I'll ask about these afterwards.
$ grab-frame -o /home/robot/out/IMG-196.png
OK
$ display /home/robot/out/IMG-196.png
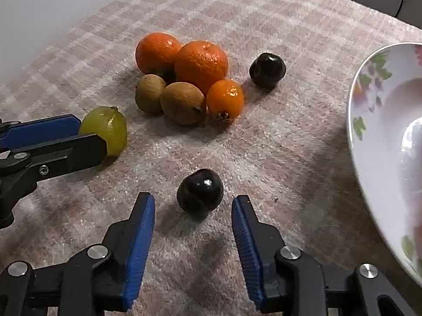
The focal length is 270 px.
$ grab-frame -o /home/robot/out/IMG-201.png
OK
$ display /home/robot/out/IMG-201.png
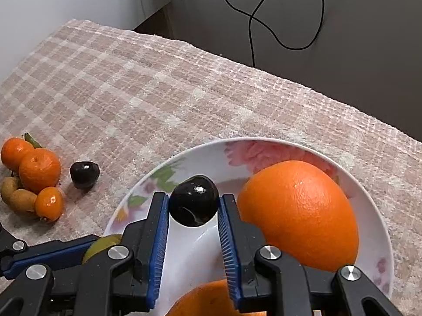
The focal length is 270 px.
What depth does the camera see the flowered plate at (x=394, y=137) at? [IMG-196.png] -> The flowered plate at (x=394, y=137) lies at roughly 13.3 cm from the camera.
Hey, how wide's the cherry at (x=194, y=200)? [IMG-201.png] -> A grasp on the cherry at (x=194, y=200) requires a jaw opening of about 2.5 cm.
